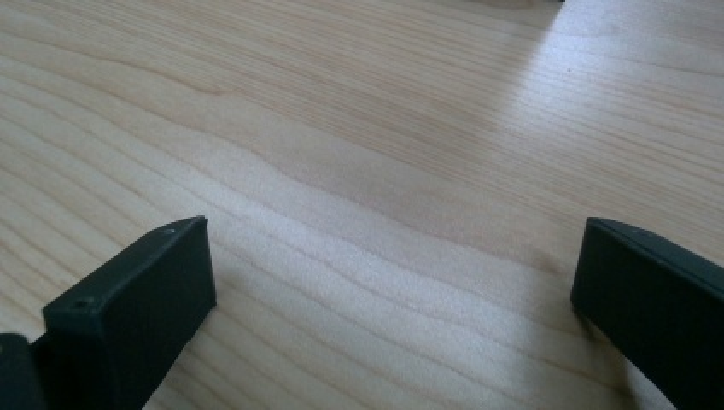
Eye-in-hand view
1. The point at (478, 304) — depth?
0.095 m.
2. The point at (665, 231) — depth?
0.104 m.
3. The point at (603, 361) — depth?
0.088 m.
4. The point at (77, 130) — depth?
0.120 m.
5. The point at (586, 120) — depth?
0.122 m.
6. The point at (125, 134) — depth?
0.120 m.
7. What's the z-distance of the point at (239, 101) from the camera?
0.126 m.
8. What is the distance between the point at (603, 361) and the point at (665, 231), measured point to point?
0.044 m.
